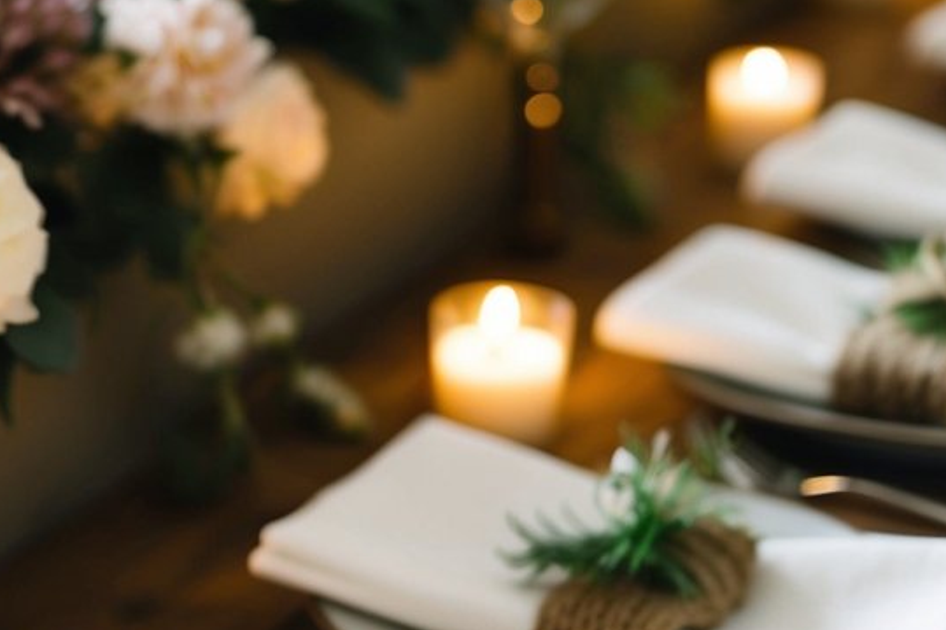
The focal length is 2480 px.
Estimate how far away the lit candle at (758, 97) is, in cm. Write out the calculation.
Edge pixels: (704, 105), (822, 105)
Physical size ~ 9.9 cm
Apparent size = 822 - 704 = 118 px
Distance = focal length * physical size / apparent size = 2480 * 9.9 / 118 = 208.1 cm
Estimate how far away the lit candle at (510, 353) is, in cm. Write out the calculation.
Edge pixels: (503, 281), (504, 437)
Physical size ~ 10.0 cm
Apparent size = sqrt((504 - 503)**2 + (437 - 281)**2) = 156 px
Distance = focal length * physical size / apparent size = 2480 * 10.0 / 156 = 159.0 cm
